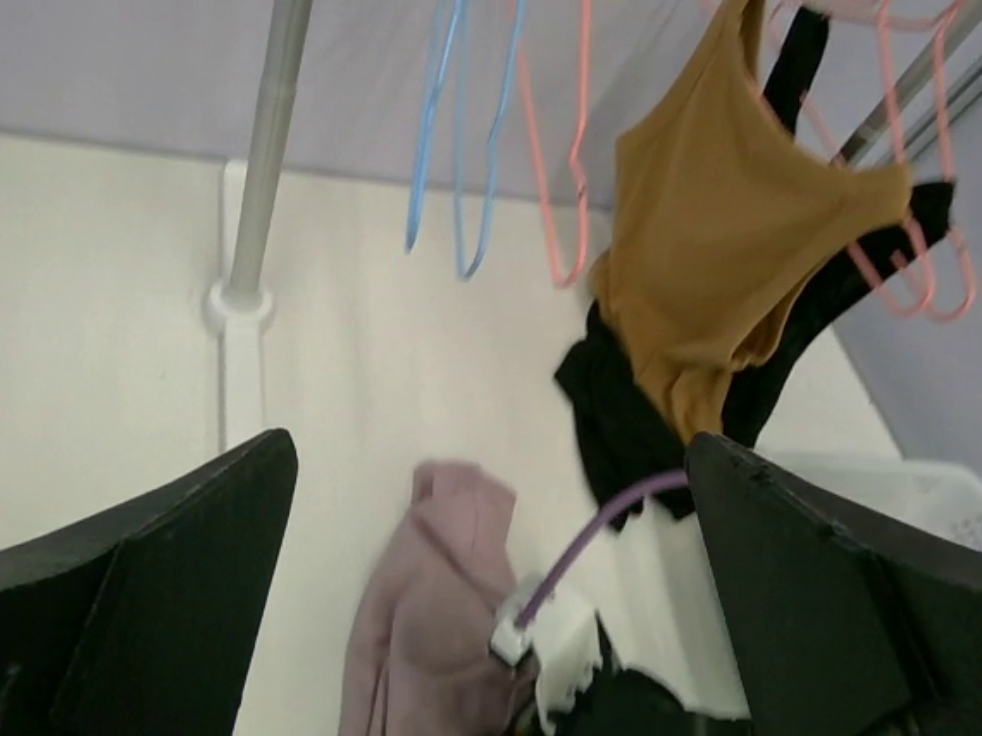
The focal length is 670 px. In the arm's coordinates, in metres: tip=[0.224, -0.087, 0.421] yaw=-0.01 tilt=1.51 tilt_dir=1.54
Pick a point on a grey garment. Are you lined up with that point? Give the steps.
Grey garment: pixel (424, 688)
Going straight down, the gripper lands at: (295, 723)
Error right in the image ≈ 0.084 m
Error up in the image ≈ 0.025 m
Image right, in the arm's axes = (cos(yaw), sin(yaw)) = (cos(-0.01), sin(-0.01)) = (1.000, -0.010)
Image up, in the arm's axes = (-sin(yaw), cos(yaw)) = (0.010, 1.000)
Move = error right × image right + error up × image up = 0.084 × (1.000, -0.010) + 0.025 × (0.010, 1.000) = (0.084, 0.024) m
New position = tip + move = (0.224, -0.087) + (0.084, 0.024) = (0.308, -0.063) m
Distance to move = √(0.084² + 0.024²) = 0.087 m
Lined up (within 0.02 m)? 0.087 ≥ 0.02, so no
